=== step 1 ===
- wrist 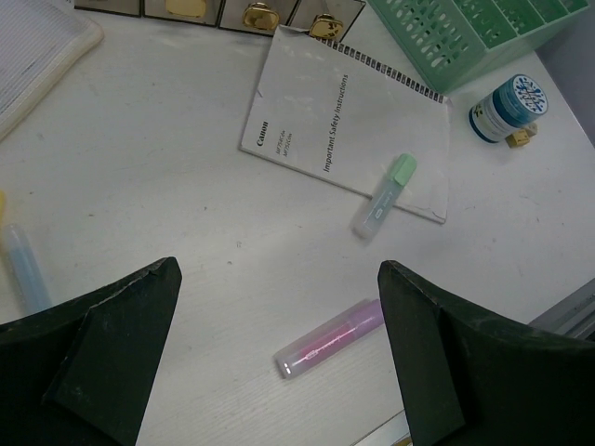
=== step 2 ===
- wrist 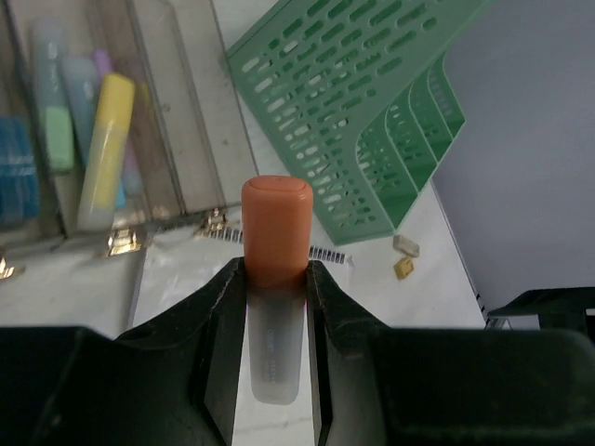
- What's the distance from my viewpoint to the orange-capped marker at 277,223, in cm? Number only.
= 12.3
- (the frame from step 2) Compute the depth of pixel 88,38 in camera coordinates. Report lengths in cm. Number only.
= 30.0
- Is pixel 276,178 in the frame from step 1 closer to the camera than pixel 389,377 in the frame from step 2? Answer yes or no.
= No
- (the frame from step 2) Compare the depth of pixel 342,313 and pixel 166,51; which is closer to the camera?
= pixel 342,313
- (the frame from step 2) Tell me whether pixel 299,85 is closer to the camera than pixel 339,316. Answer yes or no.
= No
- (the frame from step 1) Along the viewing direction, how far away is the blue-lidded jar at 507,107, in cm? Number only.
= 46.9
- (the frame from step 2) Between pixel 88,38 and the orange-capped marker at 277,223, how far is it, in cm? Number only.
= 28.7
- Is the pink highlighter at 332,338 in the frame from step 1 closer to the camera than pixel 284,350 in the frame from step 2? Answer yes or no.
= No
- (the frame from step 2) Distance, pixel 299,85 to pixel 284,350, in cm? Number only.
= 28.2
